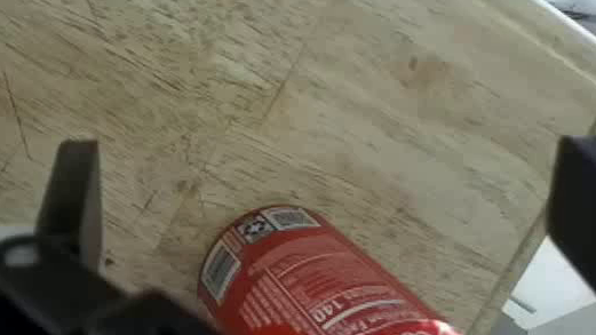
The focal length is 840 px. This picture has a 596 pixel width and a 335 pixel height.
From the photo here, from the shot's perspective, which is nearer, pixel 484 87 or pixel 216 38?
pixel 216 38

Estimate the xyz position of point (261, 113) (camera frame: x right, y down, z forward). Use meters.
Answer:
(-0.015, -0.022, 0.340)

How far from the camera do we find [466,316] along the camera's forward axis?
0.412 metres

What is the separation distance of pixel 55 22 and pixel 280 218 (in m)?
0.115

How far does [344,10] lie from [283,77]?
0.121 ft

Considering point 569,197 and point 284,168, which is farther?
point 284,168

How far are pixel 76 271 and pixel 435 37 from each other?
0.273 meters

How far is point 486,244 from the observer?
15.87 inches

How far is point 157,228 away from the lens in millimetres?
336

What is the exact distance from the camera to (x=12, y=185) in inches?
12.08

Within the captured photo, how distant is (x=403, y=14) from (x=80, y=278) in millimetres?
265

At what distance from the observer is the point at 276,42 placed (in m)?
0.334

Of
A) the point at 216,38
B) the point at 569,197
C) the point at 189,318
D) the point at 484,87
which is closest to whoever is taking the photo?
the point at 189,318

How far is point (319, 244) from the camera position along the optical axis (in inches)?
12.12

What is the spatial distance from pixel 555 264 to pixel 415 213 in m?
0.245

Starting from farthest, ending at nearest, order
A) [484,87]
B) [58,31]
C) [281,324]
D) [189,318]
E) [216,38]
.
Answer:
[484,87]
[216,38]
[58,31]
[281,324]
[189,318]

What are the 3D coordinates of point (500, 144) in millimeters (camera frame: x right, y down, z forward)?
(87, -11, 390)

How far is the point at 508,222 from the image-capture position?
40.4 centimetres

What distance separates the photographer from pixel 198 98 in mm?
327

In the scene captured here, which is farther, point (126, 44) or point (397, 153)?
point (397, 153)

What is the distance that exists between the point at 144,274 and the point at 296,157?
0.258 ft

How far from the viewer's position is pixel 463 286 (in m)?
0.405

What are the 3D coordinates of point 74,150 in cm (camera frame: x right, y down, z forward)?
(-4.0, -0.3, 14.6)
